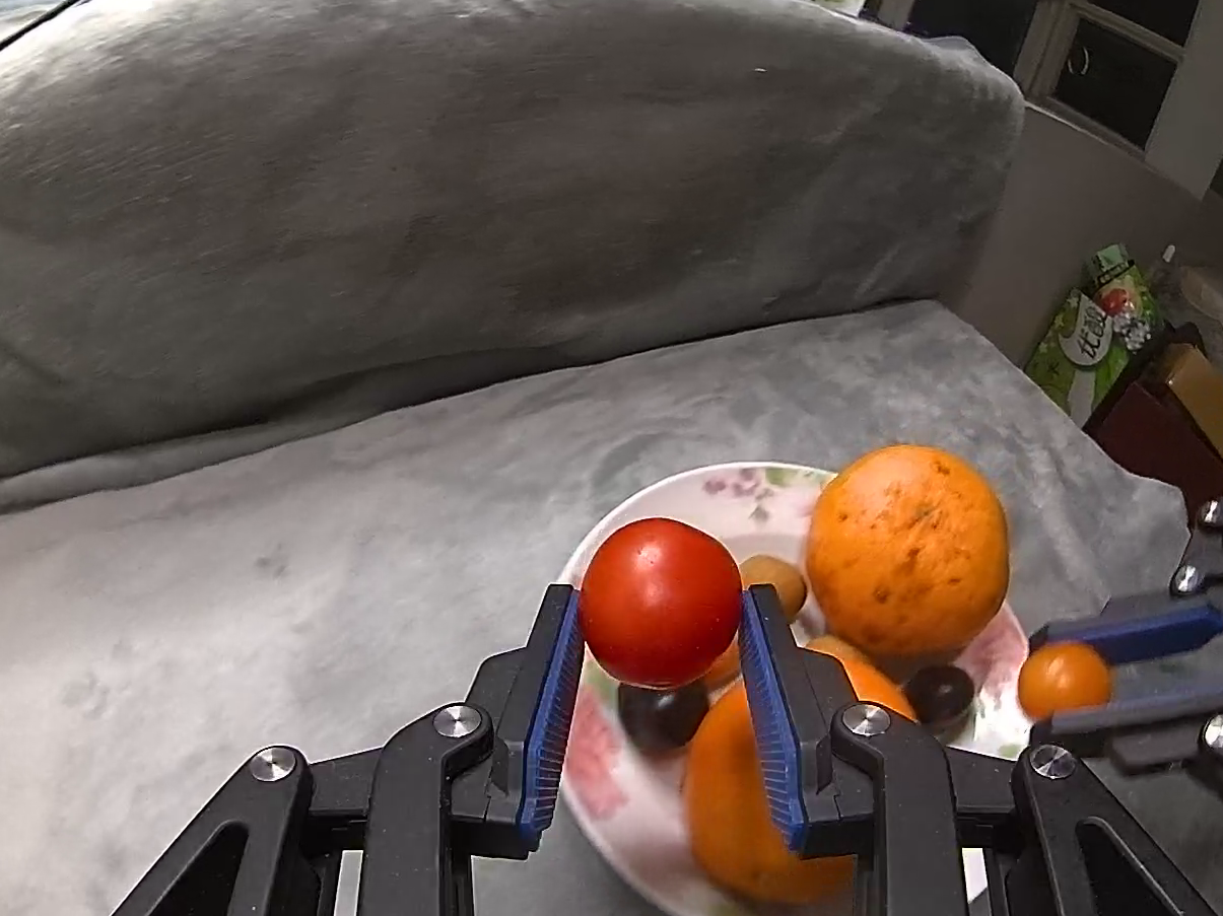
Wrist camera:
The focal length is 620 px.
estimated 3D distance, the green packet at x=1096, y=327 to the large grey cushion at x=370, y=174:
77 centimetres
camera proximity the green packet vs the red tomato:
The red tomato
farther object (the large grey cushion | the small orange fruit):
The large grey cushion
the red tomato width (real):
3 centimetres
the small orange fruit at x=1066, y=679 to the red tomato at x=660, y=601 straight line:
10 centimetres
